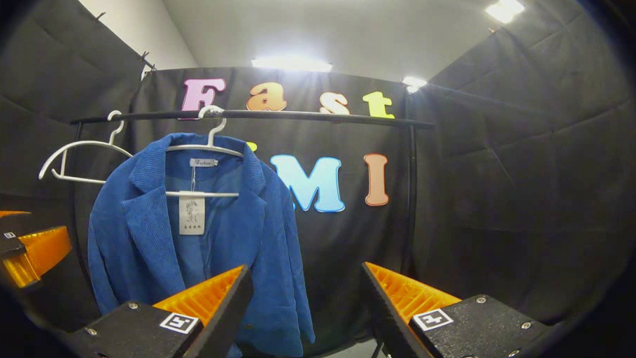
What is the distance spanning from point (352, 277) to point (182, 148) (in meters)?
0.992

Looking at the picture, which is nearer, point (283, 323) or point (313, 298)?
point (283, 323)

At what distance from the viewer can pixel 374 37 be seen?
1934 mm

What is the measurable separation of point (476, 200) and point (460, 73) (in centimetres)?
72.7

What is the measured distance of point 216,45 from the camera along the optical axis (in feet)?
6.265

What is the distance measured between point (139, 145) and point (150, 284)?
936mm

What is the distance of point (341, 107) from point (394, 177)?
0.535 m

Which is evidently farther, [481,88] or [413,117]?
[413,117]

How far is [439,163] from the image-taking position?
100.6 centimetres

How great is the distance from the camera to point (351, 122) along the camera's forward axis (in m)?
0.418

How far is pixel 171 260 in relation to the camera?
0.259 m

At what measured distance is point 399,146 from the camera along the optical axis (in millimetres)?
1201

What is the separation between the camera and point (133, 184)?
0.238 metres

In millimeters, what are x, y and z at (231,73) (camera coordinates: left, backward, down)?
(504, -1117, -708)

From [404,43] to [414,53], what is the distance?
0.779 ft

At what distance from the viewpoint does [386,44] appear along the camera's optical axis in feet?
6.671

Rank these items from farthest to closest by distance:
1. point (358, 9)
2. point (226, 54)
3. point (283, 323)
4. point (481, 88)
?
point (226, 54)
point (358, 9)
point (481, 88)
point (283, 323)

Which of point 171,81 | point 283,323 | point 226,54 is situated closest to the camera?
point 283,323

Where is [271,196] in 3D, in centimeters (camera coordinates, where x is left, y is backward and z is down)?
(9.4, -44.4, 4.2)

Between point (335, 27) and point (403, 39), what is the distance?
78.3 cm

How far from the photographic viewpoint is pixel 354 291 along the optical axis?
100.6cm

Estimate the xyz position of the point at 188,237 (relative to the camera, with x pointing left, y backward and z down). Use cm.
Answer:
(22.9, -34.2, 12.3)

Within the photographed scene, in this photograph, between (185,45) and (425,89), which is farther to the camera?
(185,45)
